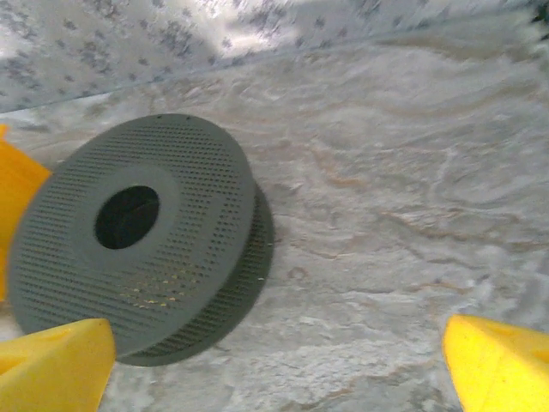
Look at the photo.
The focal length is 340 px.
Which is closer to the gripper's jaws: the dark grey spool, or the yellow plastic bin at (23, 175)?

The dark grey spool.

